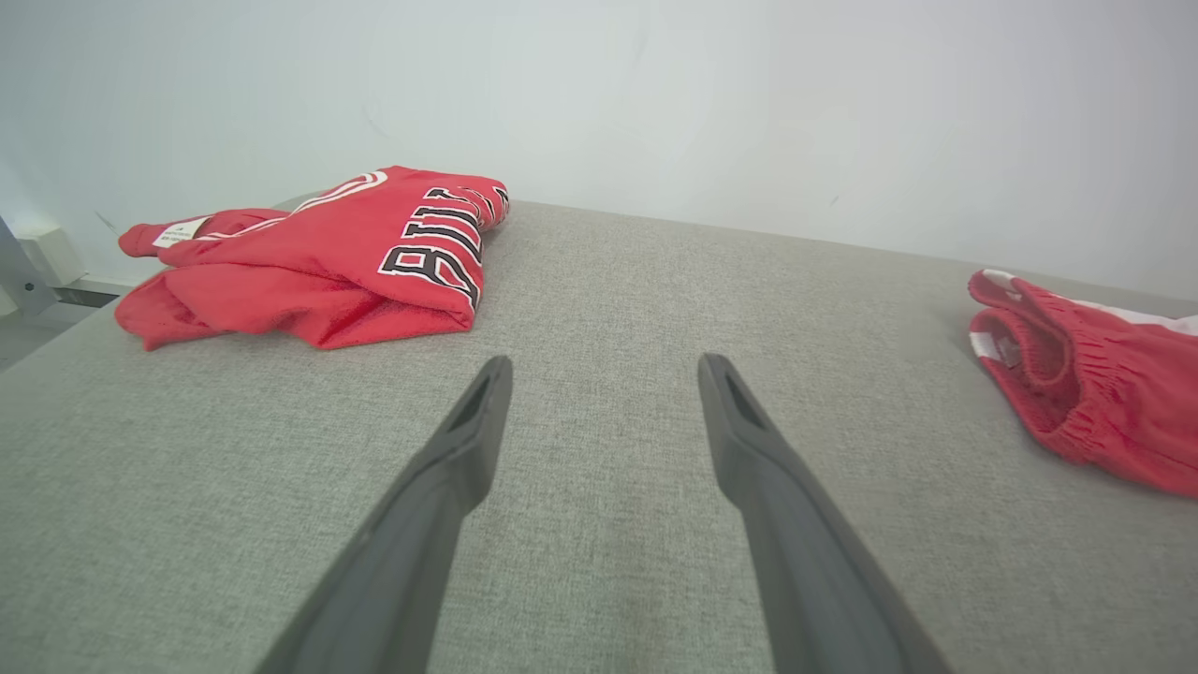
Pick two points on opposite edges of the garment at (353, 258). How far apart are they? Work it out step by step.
Real size ≈ 19.1 cm
Edges: (136, 289), (481, 241)
Apparent size = √((481 - 136)² + (289 - 241)²) = 348 px
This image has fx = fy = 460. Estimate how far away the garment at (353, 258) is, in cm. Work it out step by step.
Distance from the camera = focal length · real size / apparent size = 460 · 19.1 / 348 = 25.2 cm
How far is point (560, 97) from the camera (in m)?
0.52
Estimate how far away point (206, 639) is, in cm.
13.6
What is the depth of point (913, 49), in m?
0.46
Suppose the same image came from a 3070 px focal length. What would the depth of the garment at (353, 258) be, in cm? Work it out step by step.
Distance from the camera = focal length · real size / apparent size = 3070 · 19.1 / 348 = 168.5 cm
